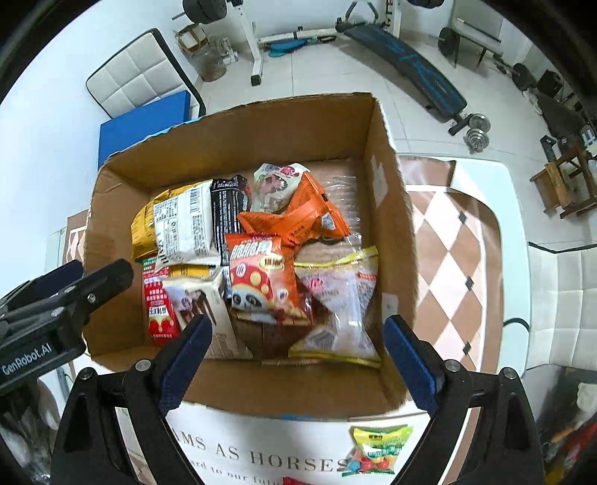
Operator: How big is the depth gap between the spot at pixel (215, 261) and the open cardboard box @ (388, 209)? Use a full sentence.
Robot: From the viewpoint, the spot at pixel (215, 261) is farther than the open cardboard box @ (388, 209) by approximately 3.8 cm.
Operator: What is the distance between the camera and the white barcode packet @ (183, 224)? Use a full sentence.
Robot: The distance between the lens and the white barcode packet @ (183, 224) is 21.7 cm.
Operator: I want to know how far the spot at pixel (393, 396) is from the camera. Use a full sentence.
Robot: Seen from the camera, the spot at pixel (393, 396) lies at a depth of 13.3 cm.
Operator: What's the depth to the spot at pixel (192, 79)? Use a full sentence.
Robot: The camera sees the spot at pixel (192, 79) at a depth of 116.8 cm.
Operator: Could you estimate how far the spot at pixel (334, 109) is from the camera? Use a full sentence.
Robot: The spot at pixel (334, 109) appears at a camera distance of 17.6 cm.
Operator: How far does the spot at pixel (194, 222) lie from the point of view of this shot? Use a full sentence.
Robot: The spot at pixel (194, 222) sits 21.8 cm from the camera.
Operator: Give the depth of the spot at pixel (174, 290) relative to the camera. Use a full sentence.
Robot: In this image, the depth of the spot at pixel (174, 290) is roughly 20.0 cm.
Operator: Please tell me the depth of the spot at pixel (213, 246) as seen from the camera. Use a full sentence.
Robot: The spot at pixel (213, 246) has a depth from the camera of 22.2 cm.
